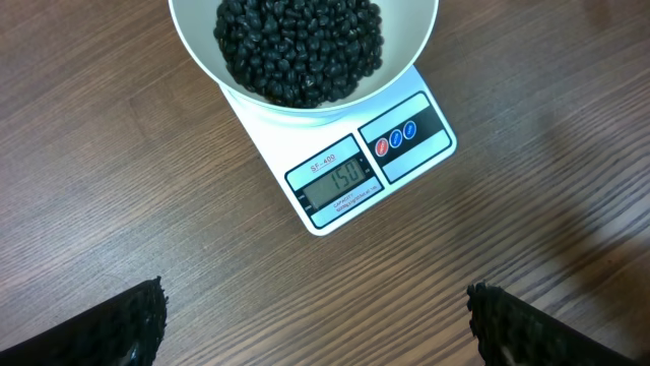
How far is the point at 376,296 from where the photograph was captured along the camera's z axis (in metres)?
0.29

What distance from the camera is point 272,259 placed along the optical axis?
0.29 meters

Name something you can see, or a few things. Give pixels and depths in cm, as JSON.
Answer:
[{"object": "scale", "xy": [407, 153], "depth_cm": 28.4}]

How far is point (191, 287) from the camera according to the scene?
283mm

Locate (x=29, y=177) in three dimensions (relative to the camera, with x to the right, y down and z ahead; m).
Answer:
(-0.256, -0.006, 0.282)

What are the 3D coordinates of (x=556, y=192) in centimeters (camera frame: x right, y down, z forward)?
(21.7, 0.8, 30.8)

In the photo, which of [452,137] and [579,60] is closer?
[452,137]

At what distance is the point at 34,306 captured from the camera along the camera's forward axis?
274 millimetres

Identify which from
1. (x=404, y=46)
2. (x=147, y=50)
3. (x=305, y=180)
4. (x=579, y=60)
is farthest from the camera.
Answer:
(x=579, y=60)

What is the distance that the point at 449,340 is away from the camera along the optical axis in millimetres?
293

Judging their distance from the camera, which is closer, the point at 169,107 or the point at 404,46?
the point at 404,46

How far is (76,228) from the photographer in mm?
281

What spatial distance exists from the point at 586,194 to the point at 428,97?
0.18 metres

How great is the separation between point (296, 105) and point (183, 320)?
205 millimetres

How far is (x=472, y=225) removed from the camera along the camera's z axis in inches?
11.86

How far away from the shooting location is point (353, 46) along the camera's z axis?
0.810 feet

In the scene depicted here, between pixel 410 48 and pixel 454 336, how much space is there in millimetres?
246

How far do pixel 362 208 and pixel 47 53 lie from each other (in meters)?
0.31
